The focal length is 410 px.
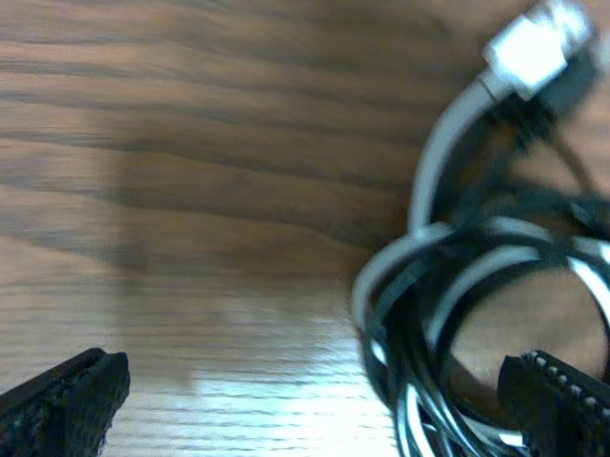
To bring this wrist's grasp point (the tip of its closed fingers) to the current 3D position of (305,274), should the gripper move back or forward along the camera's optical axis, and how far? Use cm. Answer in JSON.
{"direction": "forward", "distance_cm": 3.3}

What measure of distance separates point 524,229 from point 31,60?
15.8 centimetres

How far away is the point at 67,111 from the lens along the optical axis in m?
0.126

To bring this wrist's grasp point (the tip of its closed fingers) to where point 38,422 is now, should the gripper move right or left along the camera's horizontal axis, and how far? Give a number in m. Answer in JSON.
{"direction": "left", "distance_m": 0.044}

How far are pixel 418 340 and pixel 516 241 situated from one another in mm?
41

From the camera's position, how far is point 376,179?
0.127 metres

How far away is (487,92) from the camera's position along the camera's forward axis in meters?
0.121

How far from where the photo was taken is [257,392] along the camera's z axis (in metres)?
0.130

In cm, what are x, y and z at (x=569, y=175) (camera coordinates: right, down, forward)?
(8.4, -1.7, 12.7)

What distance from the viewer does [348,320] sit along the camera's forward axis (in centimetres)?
12.9

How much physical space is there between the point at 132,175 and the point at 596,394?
0.416 ft

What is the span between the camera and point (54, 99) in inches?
4.97

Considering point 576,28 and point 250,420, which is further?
point 250,420

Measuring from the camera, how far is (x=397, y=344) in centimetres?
12.0

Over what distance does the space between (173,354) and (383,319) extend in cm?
6.6

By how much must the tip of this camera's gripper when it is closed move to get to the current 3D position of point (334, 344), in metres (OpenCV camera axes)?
(0.008, 0.003, 0.034)

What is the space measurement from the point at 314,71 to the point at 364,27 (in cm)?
2.0

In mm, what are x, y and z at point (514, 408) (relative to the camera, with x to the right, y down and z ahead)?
(45, 39, 87)

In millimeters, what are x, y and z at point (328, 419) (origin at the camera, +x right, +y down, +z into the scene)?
(7, 61, 130)

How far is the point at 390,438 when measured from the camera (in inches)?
5.14

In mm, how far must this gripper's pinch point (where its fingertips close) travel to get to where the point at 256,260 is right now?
44

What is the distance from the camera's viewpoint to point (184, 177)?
12.7 centimetres

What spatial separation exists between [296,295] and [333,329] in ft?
0.052

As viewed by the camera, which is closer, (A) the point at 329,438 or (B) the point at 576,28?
(B) the point at 576,28
